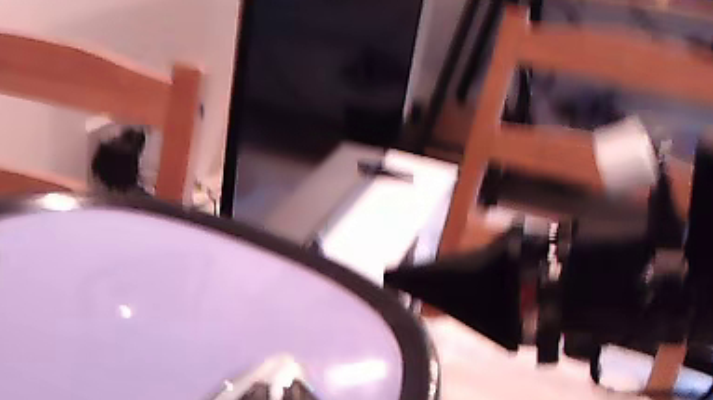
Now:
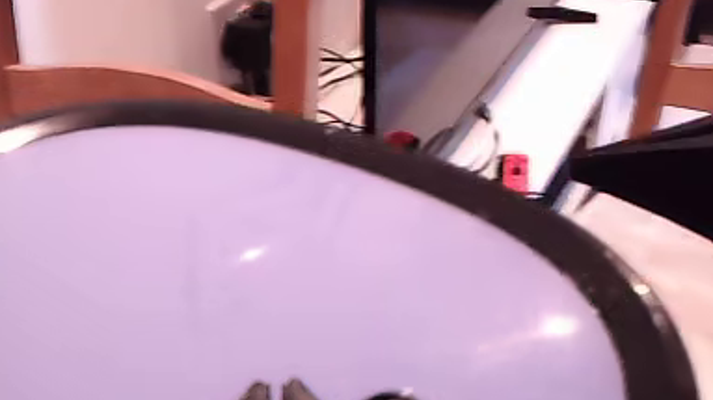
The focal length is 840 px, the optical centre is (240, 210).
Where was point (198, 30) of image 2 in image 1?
[74, 148]
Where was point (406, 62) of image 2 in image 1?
[251, 196]
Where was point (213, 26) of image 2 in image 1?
[88, 146]
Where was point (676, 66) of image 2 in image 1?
[470, 218]
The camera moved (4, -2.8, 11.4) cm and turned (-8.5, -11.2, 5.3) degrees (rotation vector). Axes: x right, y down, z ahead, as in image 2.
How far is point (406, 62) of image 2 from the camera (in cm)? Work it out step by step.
Same point in image 1: (251, 196)
Lens distortion: small
With the camera's turn undone = (251, 196) rotated by (8.5, 11.2, -5.3) degrees = (412, 59)
Parallax in x = 412 - 406 = 6 px, too small to triangulate
Depth by eye ≈ 97.4 cm
